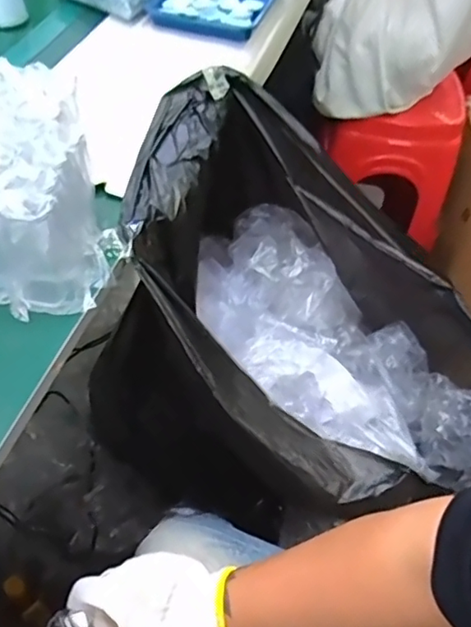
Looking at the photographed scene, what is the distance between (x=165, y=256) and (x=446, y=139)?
902mm

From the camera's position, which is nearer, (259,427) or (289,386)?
(259,427)

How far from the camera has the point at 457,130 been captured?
126.7 centimetres

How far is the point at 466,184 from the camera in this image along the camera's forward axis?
4.704ft

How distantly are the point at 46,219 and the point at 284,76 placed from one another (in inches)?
37.53

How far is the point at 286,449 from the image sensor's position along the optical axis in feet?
2.026

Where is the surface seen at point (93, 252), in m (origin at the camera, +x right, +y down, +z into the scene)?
(-0.133, -0.056, 0.530)

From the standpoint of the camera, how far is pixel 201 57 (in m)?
0.848

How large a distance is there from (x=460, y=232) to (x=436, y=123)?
0.339m

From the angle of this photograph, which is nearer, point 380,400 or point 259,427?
point 259,427

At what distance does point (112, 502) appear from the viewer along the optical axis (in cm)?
97.1

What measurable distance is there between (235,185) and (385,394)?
0.428 meters

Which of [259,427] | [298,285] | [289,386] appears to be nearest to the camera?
[259,427]

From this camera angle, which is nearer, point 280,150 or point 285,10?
point 280,150

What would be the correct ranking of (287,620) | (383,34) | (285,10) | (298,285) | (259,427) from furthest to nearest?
1. (383,34)
2. (285,10)
3. (298,285)
4. (259,427)
5. (287,620)

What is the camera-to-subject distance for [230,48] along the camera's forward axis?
0.837 metres

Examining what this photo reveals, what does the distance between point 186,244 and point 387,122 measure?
2.582 feet

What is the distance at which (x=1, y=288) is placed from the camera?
508mm

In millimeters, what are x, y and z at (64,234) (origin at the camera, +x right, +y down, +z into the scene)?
(-143, -65, 474)

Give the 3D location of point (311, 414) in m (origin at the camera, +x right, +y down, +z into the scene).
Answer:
(0.101, 0.136, 0.740)

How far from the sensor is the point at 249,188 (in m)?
0.952

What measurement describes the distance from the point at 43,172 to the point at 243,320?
381 mm

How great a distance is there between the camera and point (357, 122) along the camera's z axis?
126.0 centimetres
